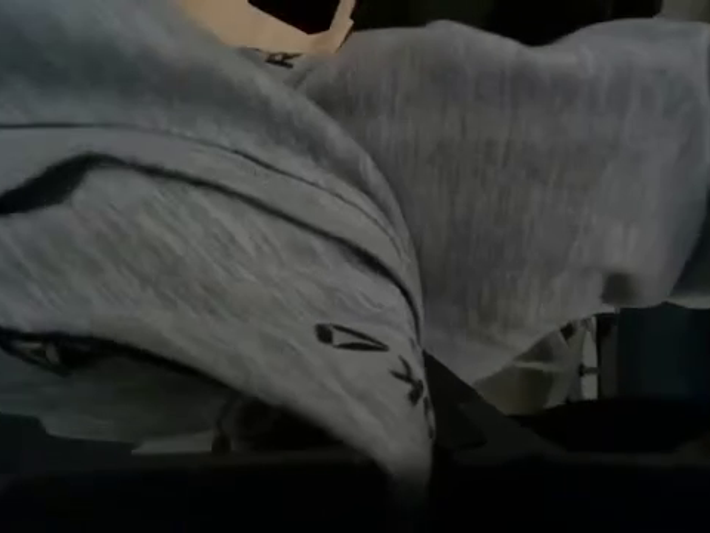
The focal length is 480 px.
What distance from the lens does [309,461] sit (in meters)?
0.035

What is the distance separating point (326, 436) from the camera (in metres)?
0.062

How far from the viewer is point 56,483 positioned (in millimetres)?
34

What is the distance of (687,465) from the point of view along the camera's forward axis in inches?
1.42

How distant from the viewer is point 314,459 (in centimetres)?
3.5

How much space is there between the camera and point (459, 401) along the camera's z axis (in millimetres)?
71

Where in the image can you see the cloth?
(299, 296)

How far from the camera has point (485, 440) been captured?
6.0 centimetres

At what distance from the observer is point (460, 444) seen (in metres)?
0.059
